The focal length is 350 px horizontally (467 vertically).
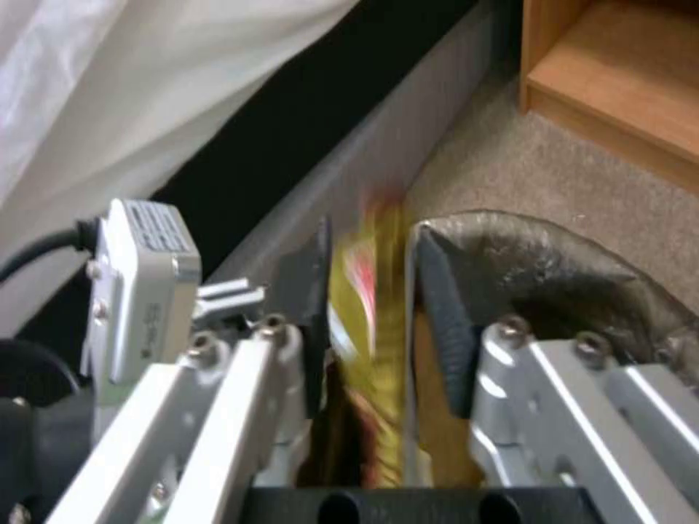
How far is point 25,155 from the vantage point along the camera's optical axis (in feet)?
0.924

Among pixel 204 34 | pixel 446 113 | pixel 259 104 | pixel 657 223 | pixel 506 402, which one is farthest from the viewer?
pixel 446 113

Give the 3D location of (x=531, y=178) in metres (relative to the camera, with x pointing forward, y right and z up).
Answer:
(0.616, 0.314, 0.107)

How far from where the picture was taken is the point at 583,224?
0.552 m

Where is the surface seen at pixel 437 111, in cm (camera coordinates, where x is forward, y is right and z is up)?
(66.5, 16.3, 21.0)

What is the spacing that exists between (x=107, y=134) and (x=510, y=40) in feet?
2.488

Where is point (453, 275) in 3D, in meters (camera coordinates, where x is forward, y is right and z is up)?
(0.102, 0.029, -0.003)

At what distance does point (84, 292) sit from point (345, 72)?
385 millimetres

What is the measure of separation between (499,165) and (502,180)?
28mm

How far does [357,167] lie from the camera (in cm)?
57.1

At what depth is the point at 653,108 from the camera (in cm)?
51.7

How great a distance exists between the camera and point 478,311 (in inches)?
3.59

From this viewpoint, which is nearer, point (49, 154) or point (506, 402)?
point (506, 402)

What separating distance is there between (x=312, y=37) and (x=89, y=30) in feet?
0.701

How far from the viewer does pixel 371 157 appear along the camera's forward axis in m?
0.586

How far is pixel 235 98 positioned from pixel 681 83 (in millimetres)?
630

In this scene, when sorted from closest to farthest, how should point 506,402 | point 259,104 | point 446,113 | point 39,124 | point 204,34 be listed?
point 506,402, point 39,124, point 204,34, point 259,104, point 446,113

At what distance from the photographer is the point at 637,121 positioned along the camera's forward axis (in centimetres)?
52.0

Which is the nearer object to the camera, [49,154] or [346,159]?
[49,154]

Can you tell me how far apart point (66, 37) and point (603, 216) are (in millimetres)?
676

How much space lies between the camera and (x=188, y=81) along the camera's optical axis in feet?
1.167

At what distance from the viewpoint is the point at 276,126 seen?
1.481ft

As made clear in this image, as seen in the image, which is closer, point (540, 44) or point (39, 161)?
point (39, 161)
